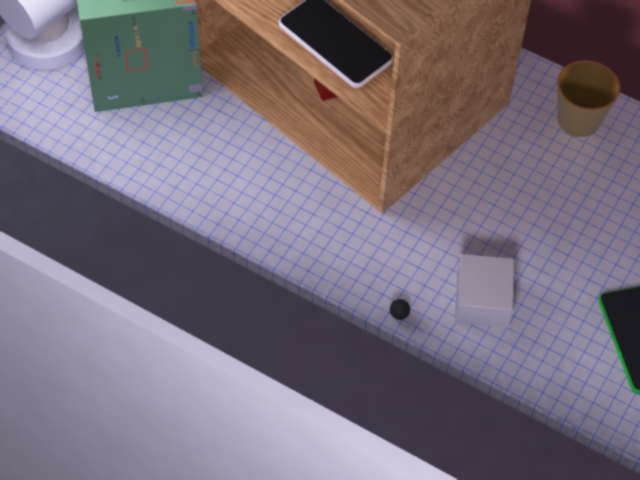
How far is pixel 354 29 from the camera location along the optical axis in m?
2.063

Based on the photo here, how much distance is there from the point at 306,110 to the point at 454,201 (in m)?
0.260

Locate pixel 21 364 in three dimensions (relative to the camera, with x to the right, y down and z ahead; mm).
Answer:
(-396, 165, 2016)

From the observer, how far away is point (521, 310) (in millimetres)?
2061

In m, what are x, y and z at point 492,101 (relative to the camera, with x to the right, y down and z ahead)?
(0.248, -0.199, 2.190)

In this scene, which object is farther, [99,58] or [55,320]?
[99,58]

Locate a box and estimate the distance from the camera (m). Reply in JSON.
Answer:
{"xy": [484, 290], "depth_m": 2.019}

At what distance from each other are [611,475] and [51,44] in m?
1.389

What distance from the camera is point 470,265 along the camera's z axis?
203.9 centimetres

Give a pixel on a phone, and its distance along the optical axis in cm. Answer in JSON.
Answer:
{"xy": [336, 41], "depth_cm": 205.1}

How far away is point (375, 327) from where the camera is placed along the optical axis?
204.9cm

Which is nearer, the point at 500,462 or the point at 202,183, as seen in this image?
the point at 202,183

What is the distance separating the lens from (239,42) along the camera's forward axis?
2290 mm

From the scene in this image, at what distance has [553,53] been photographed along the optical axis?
8.590 ft

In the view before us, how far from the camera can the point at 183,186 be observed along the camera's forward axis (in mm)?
2155

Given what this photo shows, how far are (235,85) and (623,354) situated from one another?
0.689 m

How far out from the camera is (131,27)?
2.082 metres

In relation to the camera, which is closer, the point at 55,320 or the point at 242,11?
the point at 55,320

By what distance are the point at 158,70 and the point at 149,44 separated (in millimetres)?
60
